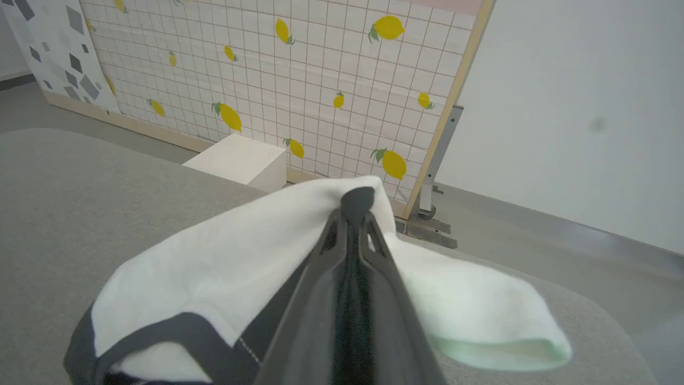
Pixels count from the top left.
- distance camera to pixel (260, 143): 93.4 cm
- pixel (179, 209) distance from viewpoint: 34.6 cm
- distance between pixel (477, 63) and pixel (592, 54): 28.1 cm
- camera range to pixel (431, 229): 91.1 cm
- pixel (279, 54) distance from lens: 74.2 cm
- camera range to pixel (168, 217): 33.1 cm
